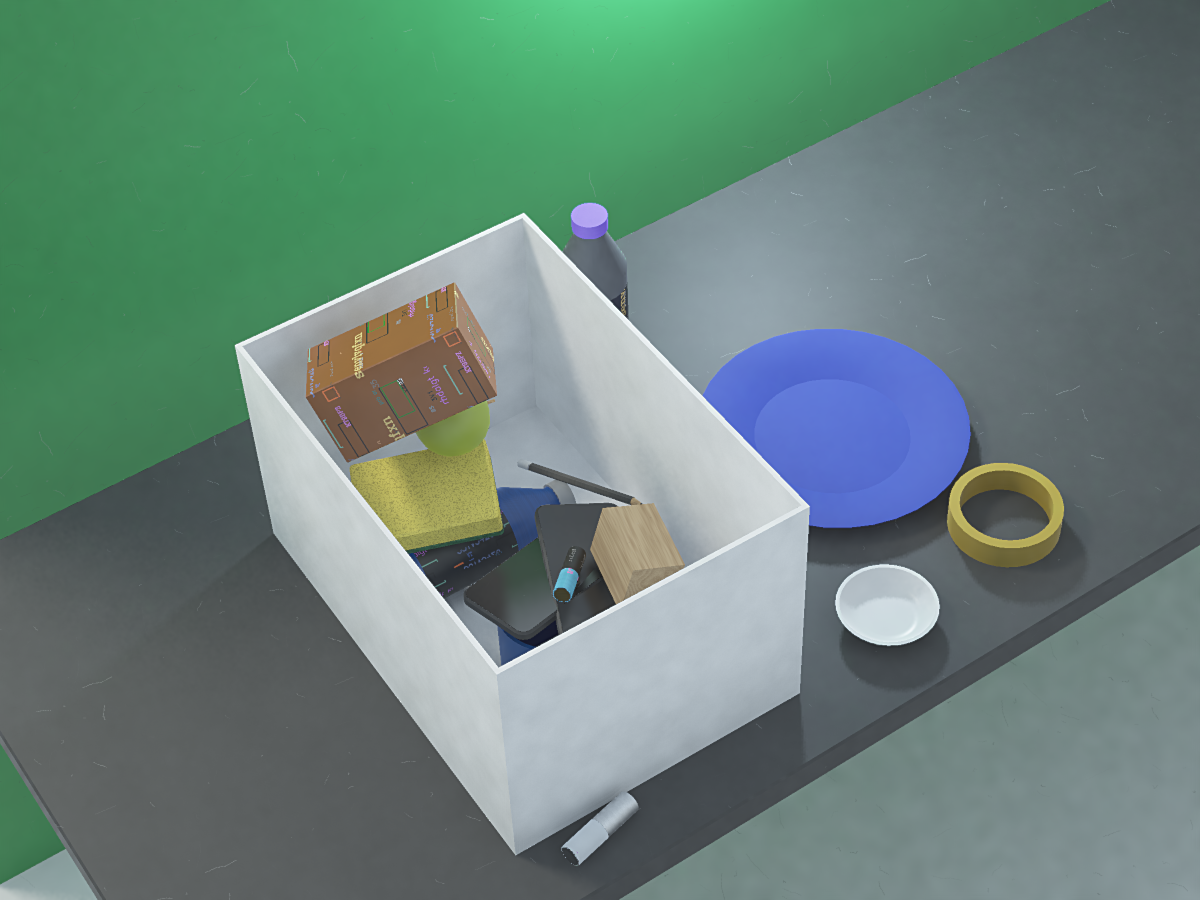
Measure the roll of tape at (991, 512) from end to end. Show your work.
True size ≈ 9.1 cm
Edges: (949, 505), (1061, 524)
Apparent size = √((1061 - 949)² + (524 - 505)²) = 114 px
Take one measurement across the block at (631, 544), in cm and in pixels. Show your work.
True size ≈ 5.8 cm
Edges: (597, 562), (665, 528)
Apparent size = √((665 - 597)² + (562 - 528)²) = 76 px
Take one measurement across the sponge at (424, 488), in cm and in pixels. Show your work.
True size ≈ 7.8 cm
Edges: (417, 451), (436, 547)
Apparent size = √((436 - 417)² + (547 - 451)²) = 98 px
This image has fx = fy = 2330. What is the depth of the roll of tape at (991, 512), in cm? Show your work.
Depth = focal length · true size / apparent size = 2330 · 9.1 / 114 = 186.0 cm
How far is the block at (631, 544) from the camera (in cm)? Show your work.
Depth = focal length · true size / apparent size = 2330 · 5.8 / 76 = 177.8 cm
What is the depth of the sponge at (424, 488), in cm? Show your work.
Depth = focal length · true size / apparent size = 2330 · 7.8 / 98 = 185.4 cm
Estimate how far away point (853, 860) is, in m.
2.42
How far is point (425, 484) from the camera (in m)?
1.82
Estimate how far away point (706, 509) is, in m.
1.80
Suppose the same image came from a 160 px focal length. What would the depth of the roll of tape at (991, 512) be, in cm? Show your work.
Depth = focal length · true size / apparent size = 160 · 9.1 / 114 = 12.8 cm
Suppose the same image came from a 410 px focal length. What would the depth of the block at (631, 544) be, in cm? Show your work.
Depth = focal length · true size / apparent size = 410 · 5.8 / 76 = 31.3 cm
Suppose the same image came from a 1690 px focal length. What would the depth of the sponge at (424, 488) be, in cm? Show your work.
Depth = focal length · true size / apparent size = 1690 · 7.8 / 98 = 134.5 cm
